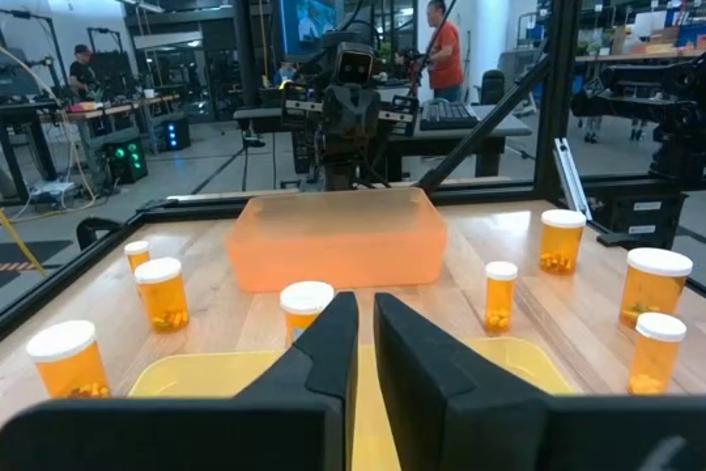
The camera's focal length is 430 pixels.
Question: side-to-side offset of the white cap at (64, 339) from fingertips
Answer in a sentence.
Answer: Relative to the jaws, the side-to-side position of the white cap at (64, 339) is 8.0 in to the left.

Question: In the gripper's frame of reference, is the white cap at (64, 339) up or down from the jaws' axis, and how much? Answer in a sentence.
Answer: The gripper's vertical error to the white cap at (64, 339), expressed in its own frame, is 4.7 in down.

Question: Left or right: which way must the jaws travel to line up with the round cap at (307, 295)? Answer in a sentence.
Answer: Horizontally, the round cap at (307, 295) is offset from the gripper to the left.

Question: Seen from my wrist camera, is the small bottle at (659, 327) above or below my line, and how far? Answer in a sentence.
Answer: From the hand camera's perspective, the small bottle at (659, 327) is offset from the gripper centerline by 3.8 in down.

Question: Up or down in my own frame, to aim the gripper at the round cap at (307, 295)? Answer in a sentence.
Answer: For pointing at the round cap at (307, 295), the required vertical shift in the gripper's frame is down.

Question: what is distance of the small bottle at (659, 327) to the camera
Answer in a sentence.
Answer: The small bottle at (659, 327) has a depth from the camera of 11.1 in.

